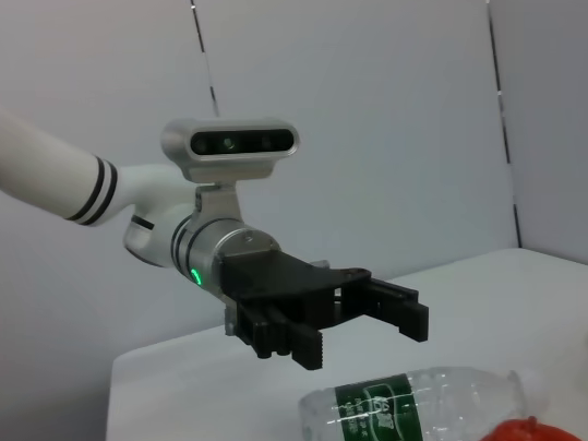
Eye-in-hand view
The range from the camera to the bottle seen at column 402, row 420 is 0.46 m.
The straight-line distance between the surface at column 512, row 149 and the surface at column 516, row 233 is 0.13 m.
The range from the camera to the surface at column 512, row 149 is 0.95 m.
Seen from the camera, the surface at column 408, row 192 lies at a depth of 0.94 m.
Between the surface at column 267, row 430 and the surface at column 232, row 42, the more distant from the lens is the surface at column 232, row 42.
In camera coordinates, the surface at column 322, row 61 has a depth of 0.88 m.
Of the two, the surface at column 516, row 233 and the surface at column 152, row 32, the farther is the surface at column 516, row 233.
